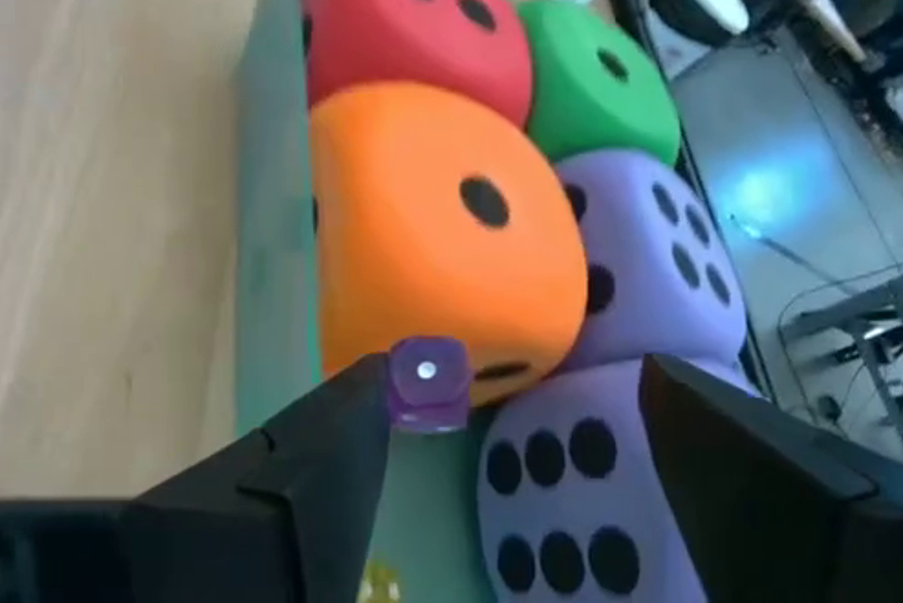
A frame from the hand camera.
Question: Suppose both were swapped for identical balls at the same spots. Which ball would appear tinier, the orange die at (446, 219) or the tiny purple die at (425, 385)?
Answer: The orange die.

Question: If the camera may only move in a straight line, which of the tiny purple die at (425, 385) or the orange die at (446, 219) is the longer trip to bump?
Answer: The orange die.

